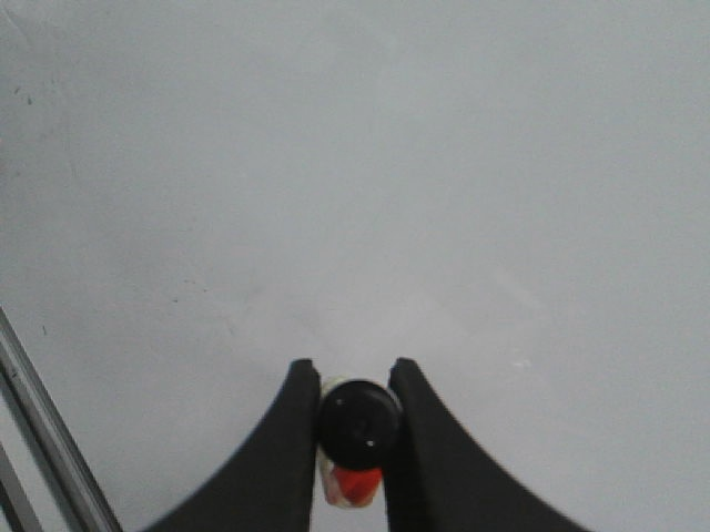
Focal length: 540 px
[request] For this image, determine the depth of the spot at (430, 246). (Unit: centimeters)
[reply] Approximately 20.1 cm.
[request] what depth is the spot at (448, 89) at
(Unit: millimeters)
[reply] It's roughly 205 mm from the lens.
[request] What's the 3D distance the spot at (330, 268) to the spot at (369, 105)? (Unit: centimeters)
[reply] Roughly 6.5 cm in a straight line.
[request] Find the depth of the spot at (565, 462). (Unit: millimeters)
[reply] Roughly 179 mm from the viewpoint.
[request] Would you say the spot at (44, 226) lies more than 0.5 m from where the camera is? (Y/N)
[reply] N
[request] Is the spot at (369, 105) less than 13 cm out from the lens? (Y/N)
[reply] N
